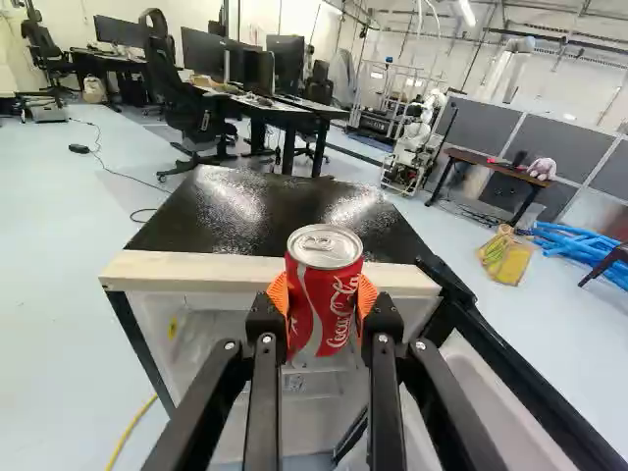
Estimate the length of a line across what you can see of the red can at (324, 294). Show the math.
Physical size ~ 12.1 cm
Edge pixels: (324, 225), (324, 355)
Size in pixels = 355 - 225 = 130 px
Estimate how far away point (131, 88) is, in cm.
414.6
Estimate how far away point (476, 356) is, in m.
0.301
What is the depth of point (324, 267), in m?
0.166
